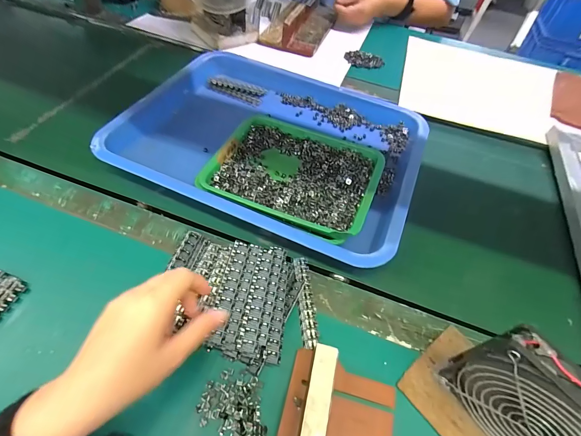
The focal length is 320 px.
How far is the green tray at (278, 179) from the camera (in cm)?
44.1
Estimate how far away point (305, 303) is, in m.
0.354
